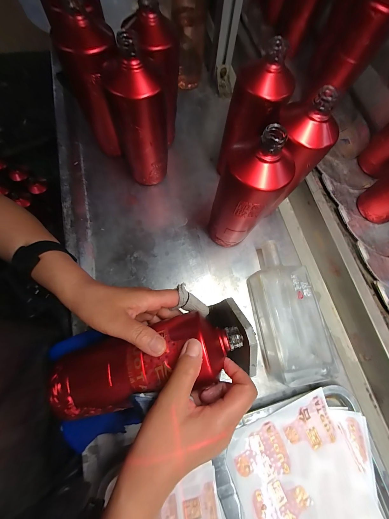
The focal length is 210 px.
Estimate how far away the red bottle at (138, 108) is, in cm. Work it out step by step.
Edge pixels: (117, 32), (161, 182)
Physical size ≈ 25.6 cm
Size in the image = √((161 - 117)² + (182 - 32)²) = 156 px
Depth = focal length · physical size / size in the image = 210 · 25.6 / 156 = 34.5 cm
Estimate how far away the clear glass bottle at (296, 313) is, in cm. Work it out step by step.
Edge pixels: (268, 241), (303, 385)
Physical size ≈ 24.7 cm
Size in the image = √((303 - 268)² + (385 - 241)²) = 148 px
Depth = focal length · physical size / size in the image = 210 · 24.7 / 148 = 35.0 cm
